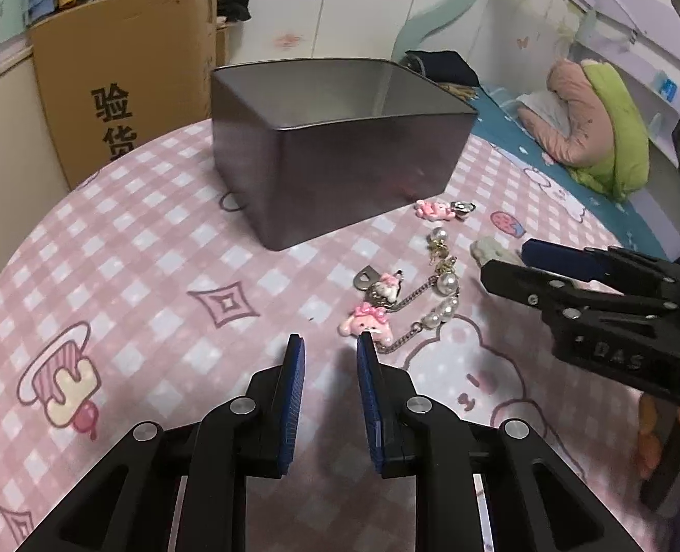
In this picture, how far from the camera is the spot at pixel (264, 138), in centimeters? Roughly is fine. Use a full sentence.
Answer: The spot at pixel (264, 138) is at a depth of 11 cm.
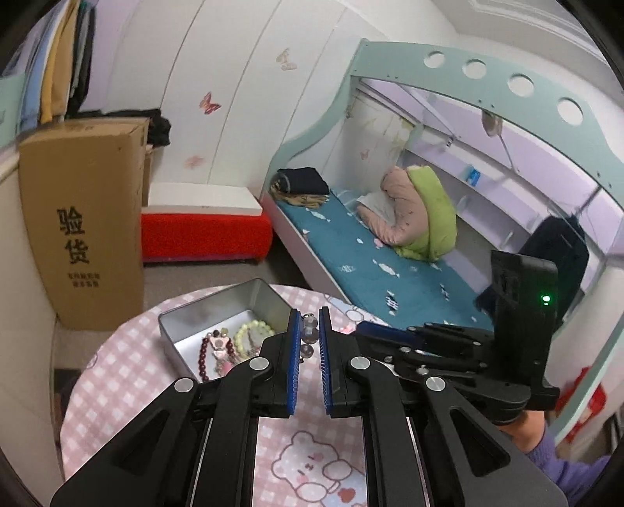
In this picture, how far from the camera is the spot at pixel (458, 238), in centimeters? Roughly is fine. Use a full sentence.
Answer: The spot at pixel (458, 238) is at a depth of 162 cm.
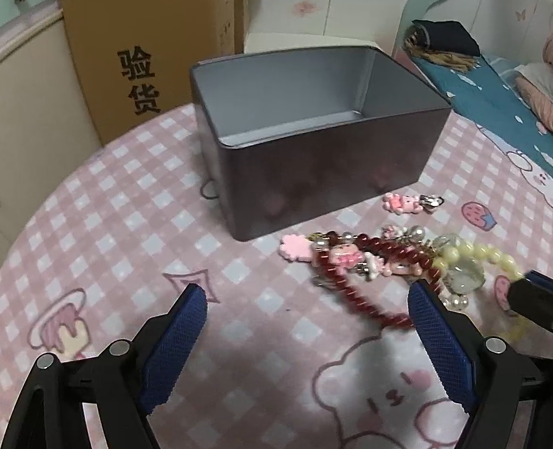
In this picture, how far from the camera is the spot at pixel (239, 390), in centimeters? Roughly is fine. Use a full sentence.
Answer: The spot at pixel (239, 390) is at a depth of 12 cm.
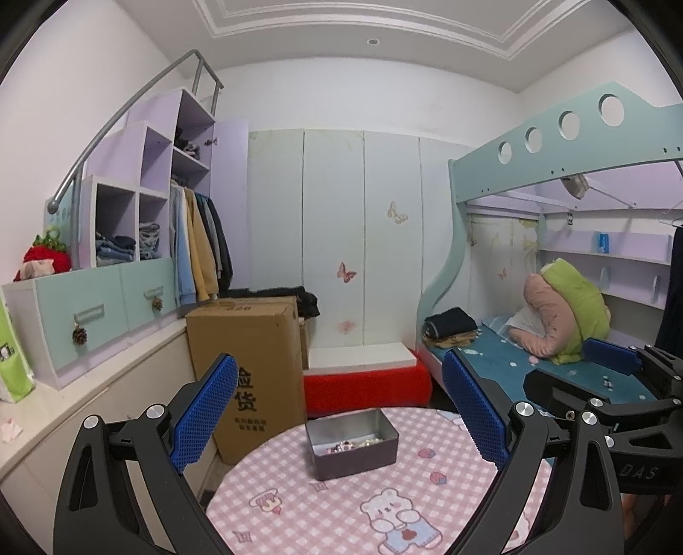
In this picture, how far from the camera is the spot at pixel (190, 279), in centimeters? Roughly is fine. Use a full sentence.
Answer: The spot at pixel (190, 279) is at a depth of 107 cm.
